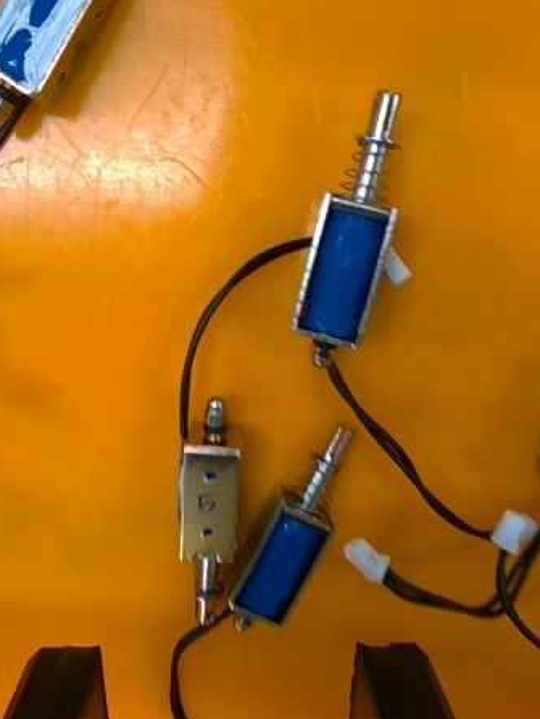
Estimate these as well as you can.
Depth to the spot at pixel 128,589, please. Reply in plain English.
168 millimeters, roughly.
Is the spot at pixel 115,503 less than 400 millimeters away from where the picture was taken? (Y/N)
Y
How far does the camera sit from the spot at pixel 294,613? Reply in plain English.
170 millimeters from the camera.
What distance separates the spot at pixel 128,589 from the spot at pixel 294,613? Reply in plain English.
It comes to 45 millimeters.
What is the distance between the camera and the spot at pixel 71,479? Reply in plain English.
Close to 161 millimeters.
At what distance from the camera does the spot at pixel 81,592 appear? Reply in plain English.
Somewhere near 169 millimeters.
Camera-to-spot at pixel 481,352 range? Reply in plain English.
Its depth is about 155 millimeters.
